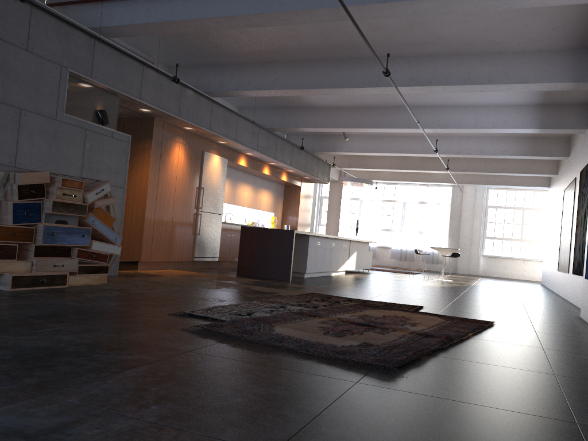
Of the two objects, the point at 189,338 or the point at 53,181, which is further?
the point at 53,181

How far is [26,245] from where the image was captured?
555 cm

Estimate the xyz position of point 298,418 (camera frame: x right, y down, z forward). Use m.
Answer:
(-0.07, 0.80, 2.17)

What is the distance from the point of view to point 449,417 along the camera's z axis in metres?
2.37

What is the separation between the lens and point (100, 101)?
7.30 meters

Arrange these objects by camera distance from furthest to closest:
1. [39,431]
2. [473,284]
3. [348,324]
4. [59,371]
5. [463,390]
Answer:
[473,284] → [348,324] → [463,390] → [59,371] → [39,431]

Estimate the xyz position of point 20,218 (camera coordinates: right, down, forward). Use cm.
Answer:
(-310, -14, 536)

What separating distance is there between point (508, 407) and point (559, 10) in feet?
18.8

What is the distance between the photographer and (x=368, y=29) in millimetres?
7516

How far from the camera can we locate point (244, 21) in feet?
21.1

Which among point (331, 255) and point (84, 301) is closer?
point (84, 301)

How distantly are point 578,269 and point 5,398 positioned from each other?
32.4 ft

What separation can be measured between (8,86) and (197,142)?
181 inches

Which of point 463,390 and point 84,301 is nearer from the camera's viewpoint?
point 463,390

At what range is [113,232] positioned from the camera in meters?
6.57

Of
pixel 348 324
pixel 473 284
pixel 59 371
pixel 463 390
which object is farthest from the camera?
pixel 473 284

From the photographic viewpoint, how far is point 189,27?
6784 mm

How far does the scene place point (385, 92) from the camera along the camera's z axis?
885cm

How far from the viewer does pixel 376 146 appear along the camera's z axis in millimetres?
14538

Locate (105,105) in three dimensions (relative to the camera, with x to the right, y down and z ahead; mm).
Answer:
(-3050, -1827, 7392)

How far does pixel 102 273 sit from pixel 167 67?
17.3 ft

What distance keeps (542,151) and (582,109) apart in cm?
297

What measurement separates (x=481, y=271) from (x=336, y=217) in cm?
666
